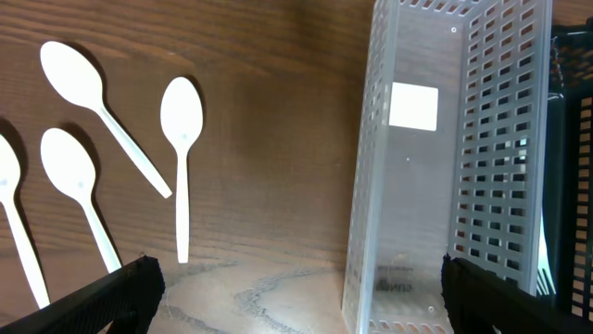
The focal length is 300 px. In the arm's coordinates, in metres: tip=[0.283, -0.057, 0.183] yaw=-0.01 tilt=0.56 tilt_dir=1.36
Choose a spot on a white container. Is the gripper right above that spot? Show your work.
White container: pixel (445, 167)
Where the gripper would land: (271, 219)
Offset right in the picture: about 0.177 m
Offset up in the picture: about 0.054 m
Picture right, in the arm's axes = (cos(yaw), sin(yaw)) = (cos(-0.01), sin(-0.01)) = (1.000, -0.010)
Picture up, in the arm's axes = (-sin(yaw), cos(yaw)) = (0.010, 1.000)
Move = offset right * picture right + offset up * picture up = 0.177 * (1.000, -0.010) + 0.054 * (0.010, 1.000) = (0.178, 0.052) m
Target = tip + move = (0.283, -0.057) + (0.178, 0.052) = (0.461, -0.005) m
Distance to move = sqrt(0.178^2 + 0.052^2) = 0.185 m
Lined up (within 0.02 m)? 0.185 >= 0.02, so no
